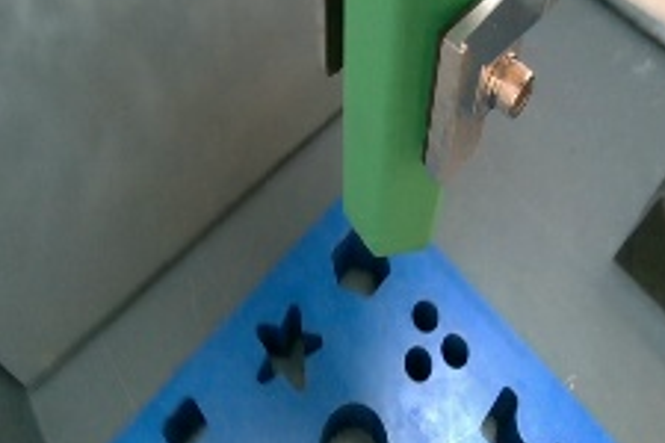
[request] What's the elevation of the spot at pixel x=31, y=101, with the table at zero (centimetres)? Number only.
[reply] 10.4
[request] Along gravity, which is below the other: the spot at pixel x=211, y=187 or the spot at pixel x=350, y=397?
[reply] spot at pixel x=211, y=187
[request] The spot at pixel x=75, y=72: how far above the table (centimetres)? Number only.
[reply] 10.4
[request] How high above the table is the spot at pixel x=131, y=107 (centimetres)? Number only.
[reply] 7.7
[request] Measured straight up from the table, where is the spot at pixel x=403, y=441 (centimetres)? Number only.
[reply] 5.0
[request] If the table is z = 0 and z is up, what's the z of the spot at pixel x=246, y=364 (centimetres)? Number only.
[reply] 4.9
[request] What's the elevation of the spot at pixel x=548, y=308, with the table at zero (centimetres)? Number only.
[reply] 0.0
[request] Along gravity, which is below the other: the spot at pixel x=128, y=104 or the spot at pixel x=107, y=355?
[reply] spot at pixel x=107, y=355
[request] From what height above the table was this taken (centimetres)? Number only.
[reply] 35.0
